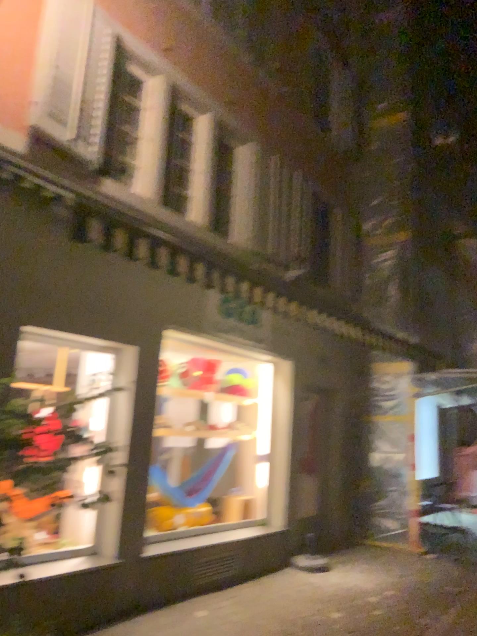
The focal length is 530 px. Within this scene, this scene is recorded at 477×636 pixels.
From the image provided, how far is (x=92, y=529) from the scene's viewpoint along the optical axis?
4.23 m

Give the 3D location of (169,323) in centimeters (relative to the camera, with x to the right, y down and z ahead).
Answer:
(-62, 11, 480)

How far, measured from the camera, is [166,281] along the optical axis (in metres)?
4.73

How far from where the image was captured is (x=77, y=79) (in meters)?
4.12

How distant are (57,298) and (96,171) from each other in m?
1.09

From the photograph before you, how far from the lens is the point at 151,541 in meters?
4.47

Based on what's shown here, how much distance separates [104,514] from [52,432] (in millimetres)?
1890

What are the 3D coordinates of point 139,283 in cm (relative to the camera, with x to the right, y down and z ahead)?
(-85, -24, 460)

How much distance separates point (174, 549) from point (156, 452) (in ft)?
2.72

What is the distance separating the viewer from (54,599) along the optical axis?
3814mm

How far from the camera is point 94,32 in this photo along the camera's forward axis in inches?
161

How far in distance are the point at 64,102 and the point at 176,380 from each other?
8.15 ft

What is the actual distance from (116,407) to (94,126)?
7.52 ft

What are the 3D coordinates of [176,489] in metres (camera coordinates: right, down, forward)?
(-0.55, 1.60, 4.78)

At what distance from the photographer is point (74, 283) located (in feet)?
14.0

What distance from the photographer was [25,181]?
13.0 feet

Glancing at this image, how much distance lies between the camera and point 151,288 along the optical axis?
468cm
